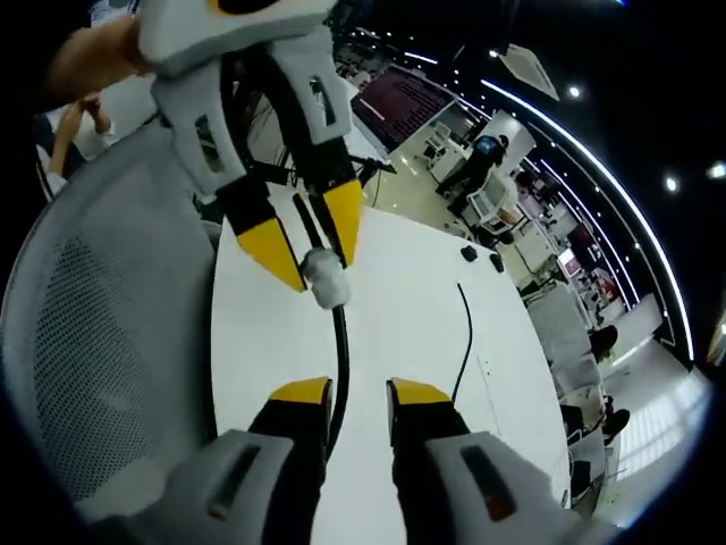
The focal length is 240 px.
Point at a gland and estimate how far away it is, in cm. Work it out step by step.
Position in the image: (323, 276)
Edges: (309, 284), (343, 269)
Apparent size = √((343 − 309)² + (284 − 269)²) = 37 px
Physical size ≈ 1.9 cm
Depth = focal length × physical size / apparent size = 240 × 1.9 / 37 = 12.3 cm
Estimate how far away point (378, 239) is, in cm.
58.3
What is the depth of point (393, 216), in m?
0.693
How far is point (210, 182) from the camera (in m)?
0.076
